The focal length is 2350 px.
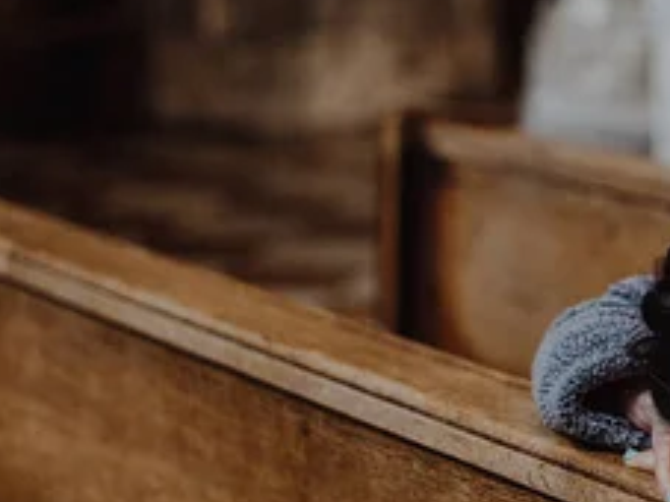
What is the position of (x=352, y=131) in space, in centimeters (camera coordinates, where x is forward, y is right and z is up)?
(777, 6, 39)

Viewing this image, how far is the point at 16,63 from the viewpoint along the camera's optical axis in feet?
26.0

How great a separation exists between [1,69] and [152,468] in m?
5.74

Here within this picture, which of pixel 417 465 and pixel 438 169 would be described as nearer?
pixel 417 465

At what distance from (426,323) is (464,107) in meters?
0.34

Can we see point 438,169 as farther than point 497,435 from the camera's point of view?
Yes

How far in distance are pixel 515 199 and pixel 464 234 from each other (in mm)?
174

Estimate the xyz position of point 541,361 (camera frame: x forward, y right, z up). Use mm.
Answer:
(1685, 148, -79)

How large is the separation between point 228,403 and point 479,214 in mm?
1373

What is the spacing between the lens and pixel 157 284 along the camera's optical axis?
232 centimetres

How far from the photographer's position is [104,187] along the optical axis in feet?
21.8

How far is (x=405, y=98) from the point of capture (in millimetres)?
7876

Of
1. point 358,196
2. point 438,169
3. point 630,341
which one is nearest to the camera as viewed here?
point 630,341

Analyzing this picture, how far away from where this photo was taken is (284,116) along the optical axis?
7754 millimetres

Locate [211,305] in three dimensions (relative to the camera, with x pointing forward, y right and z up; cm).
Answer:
(222, -12, -5)

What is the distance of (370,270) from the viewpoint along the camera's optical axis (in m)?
5.40

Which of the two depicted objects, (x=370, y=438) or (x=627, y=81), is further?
(x=627, y=81)

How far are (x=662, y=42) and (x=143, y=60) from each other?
3.29m

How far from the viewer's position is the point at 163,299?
2.25 metres

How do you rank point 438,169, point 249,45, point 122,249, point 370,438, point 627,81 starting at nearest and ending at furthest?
point 370,438
point 122,249
point 438,169
point 627,81
point 249,45

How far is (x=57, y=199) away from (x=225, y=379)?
170 inches

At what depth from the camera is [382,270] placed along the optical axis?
3614mm

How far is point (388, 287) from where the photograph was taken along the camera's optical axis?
3594mm
